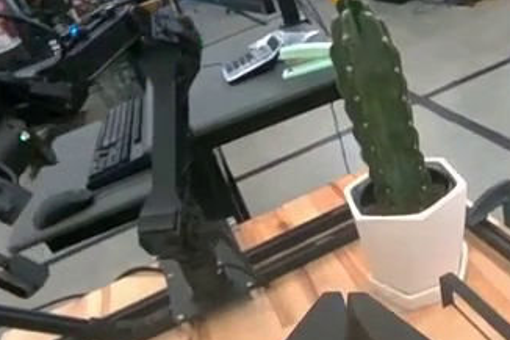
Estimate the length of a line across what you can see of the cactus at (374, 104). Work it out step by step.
Physical size ≈ 6.5 cm
Opposite edges: (347, 113), (407, 95)
Size in the image = √((407 - 347)² + (113 - 95)²) = 63 px
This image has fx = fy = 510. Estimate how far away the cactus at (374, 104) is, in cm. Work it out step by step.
Distance from the camera = focal length × physical size / size in the image = 510 × 6.5 / 63 = 52.6 cm
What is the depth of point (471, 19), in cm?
403.7
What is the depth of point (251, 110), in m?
1.00
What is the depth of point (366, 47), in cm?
48.3
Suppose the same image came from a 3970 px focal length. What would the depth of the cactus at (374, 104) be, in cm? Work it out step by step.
Distance from the camera = focal length × physical size / size in the image = 3970 × 6.5 / 63 = 409.6 cm
